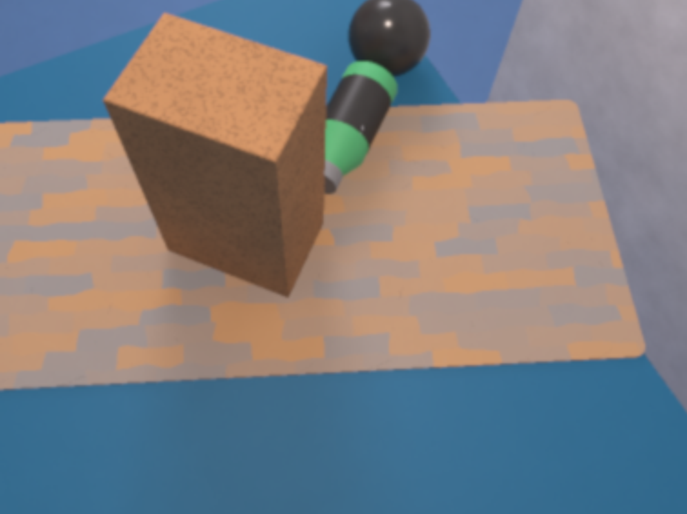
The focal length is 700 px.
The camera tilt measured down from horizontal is 65°.
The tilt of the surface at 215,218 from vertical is 0°.
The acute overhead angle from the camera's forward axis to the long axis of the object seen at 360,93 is 19°.
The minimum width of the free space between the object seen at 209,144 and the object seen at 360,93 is 0.021 m.
